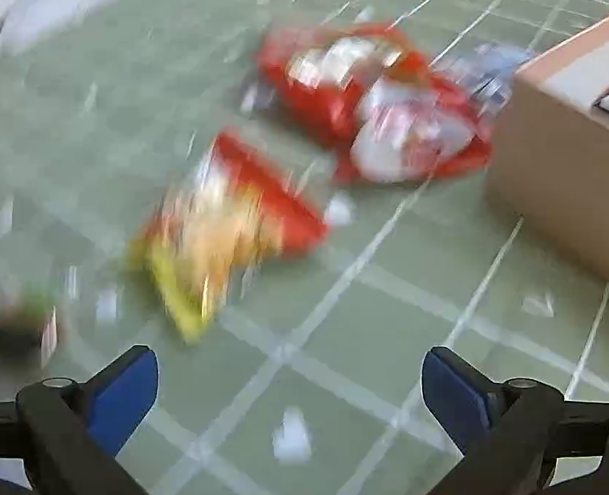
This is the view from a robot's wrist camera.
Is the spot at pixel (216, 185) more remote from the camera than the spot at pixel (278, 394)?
yep
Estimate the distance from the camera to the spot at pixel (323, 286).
22.2 centimeters
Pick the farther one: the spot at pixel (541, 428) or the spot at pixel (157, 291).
the spot at pixel (157, 291)
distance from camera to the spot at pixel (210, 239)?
21.6 centimeters
